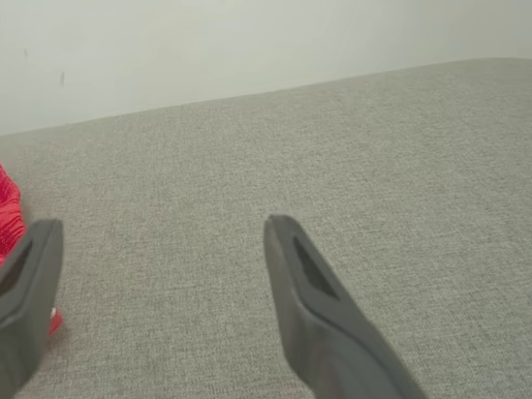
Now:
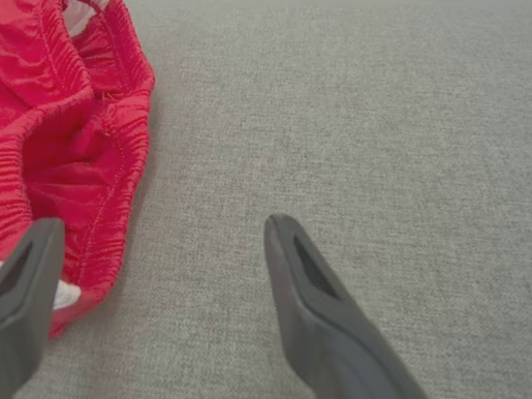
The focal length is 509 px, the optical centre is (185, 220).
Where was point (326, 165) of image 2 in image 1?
[144, 242]
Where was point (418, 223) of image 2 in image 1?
[205, 270]
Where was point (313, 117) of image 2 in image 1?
[136, 209]
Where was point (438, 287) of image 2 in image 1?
[215, 311]
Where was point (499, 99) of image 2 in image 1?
[265, 172]
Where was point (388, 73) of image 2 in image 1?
[192, 166]
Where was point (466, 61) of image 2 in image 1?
[247, 147]
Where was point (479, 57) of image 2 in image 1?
[257, 142]
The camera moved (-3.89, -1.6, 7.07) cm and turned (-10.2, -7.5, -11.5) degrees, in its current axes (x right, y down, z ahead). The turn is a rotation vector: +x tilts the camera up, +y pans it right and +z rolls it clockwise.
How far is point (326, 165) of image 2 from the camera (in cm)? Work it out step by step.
Match in image 1: (144, 242)
Lens distortion: small
With the camera's turn undone = (144, 242) rotated by (10.2, 7.5, 11.5) degrees = (216, 149)
Parallax in x = 216 - 326 = -110 px
Pixels from centre = 216 - 185 = 31 px
Depth = (focal length × move right - pixels from centre × move ahead) / parallax = (509 × (-3.89) - 31 × 7.07) / (-110) = (-1980.01 - 219.17) / (-110) = -2199.18 / (-110) = 20.0 cm
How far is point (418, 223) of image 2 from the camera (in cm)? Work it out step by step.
Match in image 1: (205, 270)
Lens distortion: small
With the camera's turn undone = (205, 270) rotated by (10.2, 7.5, 11.5) degrees = (271, 189)
Parallax in x = 271 - 418 = -147 px
Pixels from centre = 271 - 185 = 86 px
Depth = (focal length × move right - pixels from centre × move ahead) / parallax = (509 × (-3.89) - 86 × 7.07) / (-147) = (-1980.01 - 608.02) / (-147) = -2588.03 / (-147) = 17.6 cm
